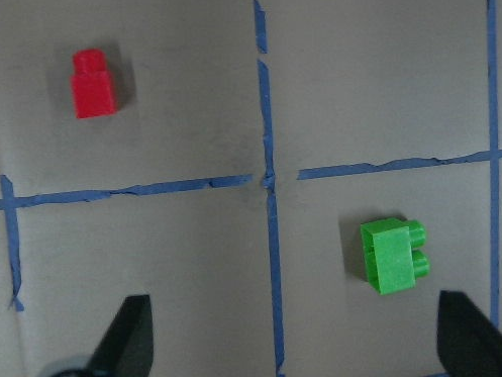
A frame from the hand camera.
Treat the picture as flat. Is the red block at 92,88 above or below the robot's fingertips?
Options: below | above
above
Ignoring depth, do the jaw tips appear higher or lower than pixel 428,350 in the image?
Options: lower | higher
higher
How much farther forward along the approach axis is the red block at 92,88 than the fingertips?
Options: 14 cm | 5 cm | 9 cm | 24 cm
24 cm
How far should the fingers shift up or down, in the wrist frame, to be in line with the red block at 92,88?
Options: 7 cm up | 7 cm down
7 cm up
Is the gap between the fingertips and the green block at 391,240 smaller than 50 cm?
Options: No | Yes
Yes
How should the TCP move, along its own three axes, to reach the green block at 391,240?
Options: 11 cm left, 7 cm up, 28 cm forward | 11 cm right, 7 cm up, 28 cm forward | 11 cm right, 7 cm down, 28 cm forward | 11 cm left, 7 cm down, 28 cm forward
11 cm right, 7 cm down, 28 cm forward
